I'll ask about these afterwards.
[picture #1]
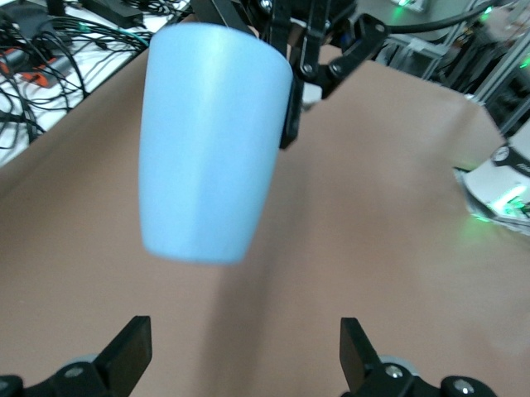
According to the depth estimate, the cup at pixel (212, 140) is 14 cm from the camera.
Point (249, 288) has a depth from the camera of 50 cm.
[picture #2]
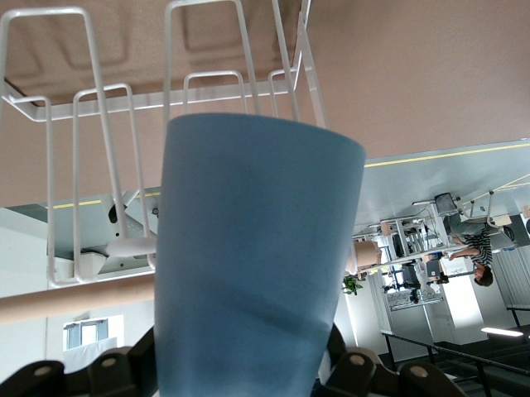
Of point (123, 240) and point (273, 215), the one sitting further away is point (123, 240).
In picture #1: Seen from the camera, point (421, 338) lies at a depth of 52 cm.
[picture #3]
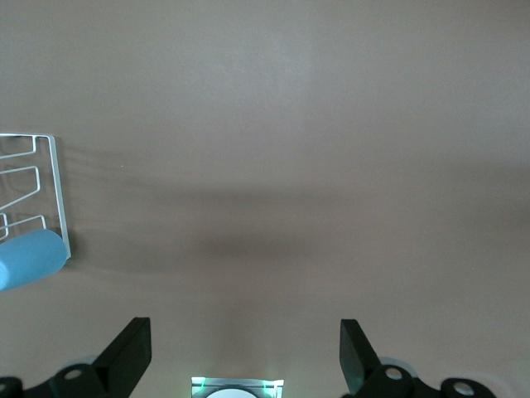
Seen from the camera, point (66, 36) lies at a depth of 50 cm.
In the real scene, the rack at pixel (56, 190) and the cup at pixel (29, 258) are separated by 13 cm, point to point.
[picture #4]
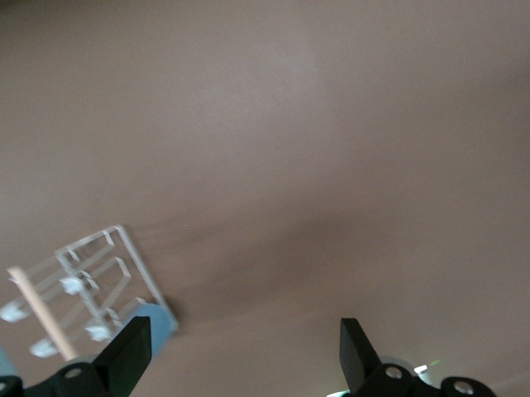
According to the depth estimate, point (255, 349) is 64 cm from the camera.
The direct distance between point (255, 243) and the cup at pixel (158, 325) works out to 22 cm.
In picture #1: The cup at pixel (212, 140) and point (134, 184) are 48 cm apart.
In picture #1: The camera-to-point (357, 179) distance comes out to 76 cm.
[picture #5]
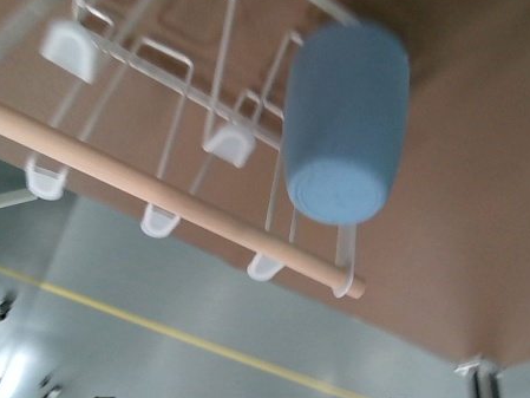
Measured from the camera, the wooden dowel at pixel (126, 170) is 23 cm away.
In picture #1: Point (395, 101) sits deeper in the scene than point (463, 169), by 20 cm.
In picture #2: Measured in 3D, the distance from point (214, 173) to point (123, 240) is 9 cm.
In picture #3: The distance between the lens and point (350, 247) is 62 cm.
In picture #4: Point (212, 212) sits 58 cm from the camera.
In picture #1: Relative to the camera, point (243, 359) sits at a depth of 42 cm.
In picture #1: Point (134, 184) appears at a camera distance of 57 cm.
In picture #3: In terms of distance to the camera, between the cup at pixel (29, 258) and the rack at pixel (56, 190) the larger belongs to the rack.
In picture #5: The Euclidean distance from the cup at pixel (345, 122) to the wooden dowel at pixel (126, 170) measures 12 cm.
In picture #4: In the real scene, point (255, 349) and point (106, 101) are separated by 54 cm, point to point.
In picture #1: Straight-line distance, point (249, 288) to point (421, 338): 29 cm.
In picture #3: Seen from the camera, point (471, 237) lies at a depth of 62 cm.
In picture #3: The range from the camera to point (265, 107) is 54 cm.
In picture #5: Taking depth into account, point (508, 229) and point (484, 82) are 19 cm apart.
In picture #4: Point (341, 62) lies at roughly 52 cm from the camera.
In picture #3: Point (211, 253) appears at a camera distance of 61 cm.
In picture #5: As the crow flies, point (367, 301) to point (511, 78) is 37 cm.
